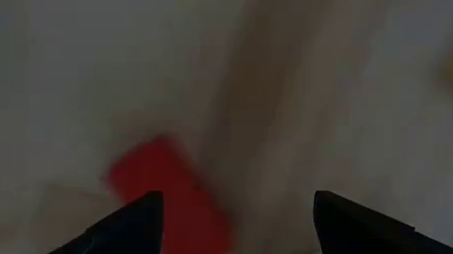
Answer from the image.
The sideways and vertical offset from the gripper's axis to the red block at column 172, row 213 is 2.7 cm to the left and 2.2 cm down.
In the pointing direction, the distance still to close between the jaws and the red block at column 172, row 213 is 2.9 cm.
